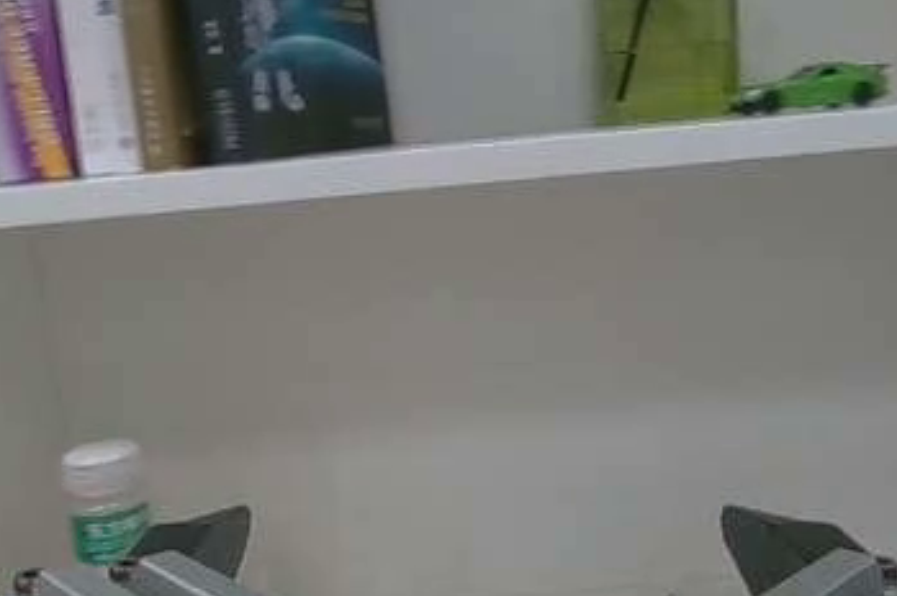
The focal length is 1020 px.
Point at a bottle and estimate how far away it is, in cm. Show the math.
Position in the image: (104, 473)
Opposite edges: (74, 508), (145, 498)
Size in the image = √((145 − 74)² + (508 − 498)²) = 72 px
Physical size ≈ 3.5 cm
Distance from the camera = focal length × physical size ÷ size in the image = 1020 × 3.5 ÷ 72 = 49.6 cm
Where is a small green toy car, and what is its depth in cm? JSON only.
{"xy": [834, 86], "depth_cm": 51.7}
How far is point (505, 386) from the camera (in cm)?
72.6
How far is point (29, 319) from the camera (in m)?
0.687
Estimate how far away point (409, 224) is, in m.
0.706
